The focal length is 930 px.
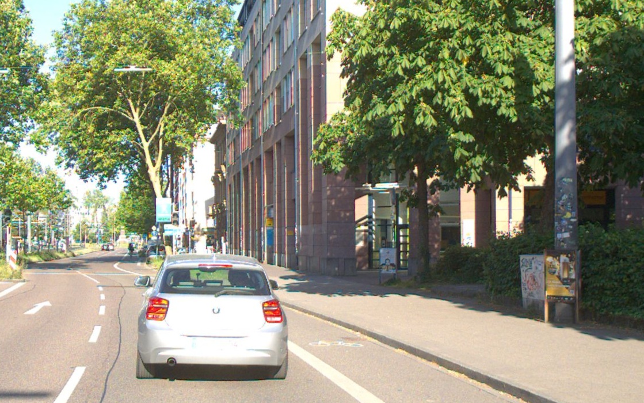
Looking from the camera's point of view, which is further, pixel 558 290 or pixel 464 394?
pixel 558 290

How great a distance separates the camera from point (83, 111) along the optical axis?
61000 millimetres

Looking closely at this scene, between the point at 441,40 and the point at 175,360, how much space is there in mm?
11384

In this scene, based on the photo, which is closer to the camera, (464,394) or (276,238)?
(464,394)

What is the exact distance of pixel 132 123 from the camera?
240 feet

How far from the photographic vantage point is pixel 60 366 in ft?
37.8

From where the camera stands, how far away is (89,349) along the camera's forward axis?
44.1 feet

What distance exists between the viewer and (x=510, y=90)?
760 inches

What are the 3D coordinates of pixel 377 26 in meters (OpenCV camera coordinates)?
(1.15, -3.49, 19.78)

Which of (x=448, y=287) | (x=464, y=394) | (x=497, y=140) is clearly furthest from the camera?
(x=448, y=287)

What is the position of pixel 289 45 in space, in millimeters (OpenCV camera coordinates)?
(-1868, -8426, 52941)

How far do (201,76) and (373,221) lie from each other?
686 inches

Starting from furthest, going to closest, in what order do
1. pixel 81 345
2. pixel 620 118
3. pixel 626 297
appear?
pixel 620 118 > pixel 626 297 > pixel 81 345

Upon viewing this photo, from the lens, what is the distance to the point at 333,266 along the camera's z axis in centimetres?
4113

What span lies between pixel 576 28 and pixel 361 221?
1166 inches

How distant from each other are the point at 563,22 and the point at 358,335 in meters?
6.44

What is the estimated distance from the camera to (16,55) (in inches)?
1621

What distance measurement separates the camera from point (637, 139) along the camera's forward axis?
19312 mm

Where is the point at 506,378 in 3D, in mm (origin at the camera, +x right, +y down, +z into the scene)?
(2066, 1904, 10616)

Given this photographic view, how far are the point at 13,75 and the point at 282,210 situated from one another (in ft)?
69.0

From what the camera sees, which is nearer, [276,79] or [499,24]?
[499,24]

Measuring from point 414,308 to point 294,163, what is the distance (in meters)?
34.1

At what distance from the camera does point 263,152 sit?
210ft
